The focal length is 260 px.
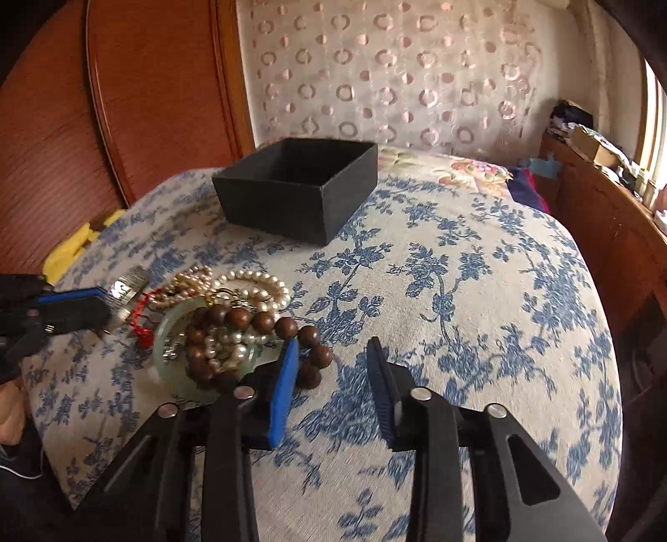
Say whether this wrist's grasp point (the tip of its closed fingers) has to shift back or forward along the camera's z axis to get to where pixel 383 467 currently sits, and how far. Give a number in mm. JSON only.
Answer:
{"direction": "back", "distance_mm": 29}

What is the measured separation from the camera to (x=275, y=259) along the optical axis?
0.690 ft

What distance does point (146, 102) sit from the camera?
599mm

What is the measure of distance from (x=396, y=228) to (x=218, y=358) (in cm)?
18.3

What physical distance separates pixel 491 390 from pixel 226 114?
57.72 inches

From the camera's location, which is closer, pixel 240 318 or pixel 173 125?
pixel 240 318

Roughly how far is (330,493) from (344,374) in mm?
68

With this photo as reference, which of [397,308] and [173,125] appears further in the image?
[173,125]

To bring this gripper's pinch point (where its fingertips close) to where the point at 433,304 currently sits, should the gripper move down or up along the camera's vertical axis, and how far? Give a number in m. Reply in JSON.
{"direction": "up", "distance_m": 0.021}

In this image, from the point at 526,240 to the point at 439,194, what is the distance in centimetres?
11.4

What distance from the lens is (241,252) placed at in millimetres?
220

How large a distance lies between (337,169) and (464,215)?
0.151 m

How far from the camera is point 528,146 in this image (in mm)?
1335

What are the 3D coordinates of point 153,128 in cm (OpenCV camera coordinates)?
(-70.4, -60.0, 68.9)

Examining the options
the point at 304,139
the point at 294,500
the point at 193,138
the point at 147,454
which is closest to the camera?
the point at 147,454

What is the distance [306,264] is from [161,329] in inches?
4.70

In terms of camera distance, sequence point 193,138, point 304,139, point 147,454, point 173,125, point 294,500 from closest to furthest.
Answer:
point 147,454, point 294,500, point 304,139, point 173,125, point 193,138

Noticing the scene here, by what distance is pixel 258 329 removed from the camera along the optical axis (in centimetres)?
13.9

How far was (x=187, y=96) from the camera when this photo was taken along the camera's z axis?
78.2 centimetres

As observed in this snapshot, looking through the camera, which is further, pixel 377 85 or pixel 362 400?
pixel 377 85

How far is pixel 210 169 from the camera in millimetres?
400

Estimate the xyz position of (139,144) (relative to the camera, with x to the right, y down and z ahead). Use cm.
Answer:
(-72.6, -51.8, 65.8)

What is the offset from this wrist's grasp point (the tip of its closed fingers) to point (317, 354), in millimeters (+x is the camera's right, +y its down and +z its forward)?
(-9, 4, 8)

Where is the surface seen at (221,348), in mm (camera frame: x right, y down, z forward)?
(-67, 40, 141)

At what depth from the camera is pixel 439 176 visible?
3.141 ft

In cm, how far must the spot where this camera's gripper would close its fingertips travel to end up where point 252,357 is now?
5.0

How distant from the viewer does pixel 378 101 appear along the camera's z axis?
1578 millimetres
